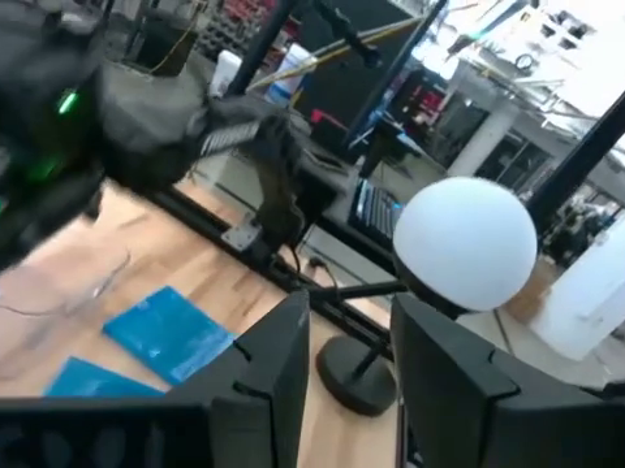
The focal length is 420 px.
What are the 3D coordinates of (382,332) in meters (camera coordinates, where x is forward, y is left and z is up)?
(0.964, -0.160, -0.226)

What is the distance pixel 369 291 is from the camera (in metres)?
0.897

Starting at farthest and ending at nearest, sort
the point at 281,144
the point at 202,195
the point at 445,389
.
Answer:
1. the point at 202,195
2. the point at 281,144
3. the point at 445,389

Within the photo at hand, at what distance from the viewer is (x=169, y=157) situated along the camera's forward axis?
12.04 inches

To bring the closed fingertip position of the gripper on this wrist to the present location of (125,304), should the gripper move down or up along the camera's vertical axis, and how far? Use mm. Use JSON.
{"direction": "down", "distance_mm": 82}

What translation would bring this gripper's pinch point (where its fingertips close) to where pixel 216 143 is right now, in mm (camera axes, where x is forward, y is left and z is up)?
(275, 98, 103)

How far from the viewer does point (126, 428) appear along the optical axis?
0.036m

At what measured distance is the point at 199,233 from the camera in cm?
87.9

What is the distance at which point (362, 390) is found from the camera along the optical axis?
0.739m

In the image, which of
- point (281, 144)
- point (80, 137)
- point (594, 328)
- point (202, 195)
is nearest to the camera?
point (80, 137)

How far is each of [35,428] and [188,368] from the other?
588mm

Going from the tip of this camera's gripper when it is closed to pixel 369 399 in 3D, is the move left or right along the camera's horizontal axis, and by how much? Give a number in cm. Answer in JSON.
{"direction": "right", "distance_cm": 8.8}

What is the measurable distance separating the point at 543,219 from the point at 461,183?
129mm

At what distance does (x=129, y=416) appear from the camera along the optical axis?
3.5 centimetres

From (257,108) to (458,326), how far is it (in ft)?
1.356

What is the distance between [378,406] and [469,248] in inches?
12.85

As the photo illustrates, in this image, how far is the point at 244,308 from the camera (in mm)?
771

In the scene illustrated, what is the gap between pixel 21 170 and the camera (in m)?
0.233

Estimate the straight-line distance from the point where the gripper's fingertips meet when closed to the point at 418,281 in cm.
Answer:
53.6

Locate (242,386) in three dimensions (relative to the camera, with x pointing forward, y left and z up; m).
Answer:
(0.061, 0.010, -0.022)

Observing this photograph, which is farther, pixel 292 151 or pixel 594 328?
pixel 594 328

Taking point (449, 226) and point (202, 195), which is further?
point (202, 195)

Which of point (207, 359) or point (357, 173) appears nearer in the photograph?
point (207, 359)

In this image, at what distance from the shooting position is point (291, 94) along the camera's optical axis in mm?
1559

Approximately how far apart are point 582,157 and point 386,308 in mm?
649

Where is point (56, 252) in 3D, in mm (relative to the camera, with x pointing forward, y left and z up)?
(607, 370, -27)

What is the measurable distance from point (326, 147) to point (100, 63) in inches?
51.74
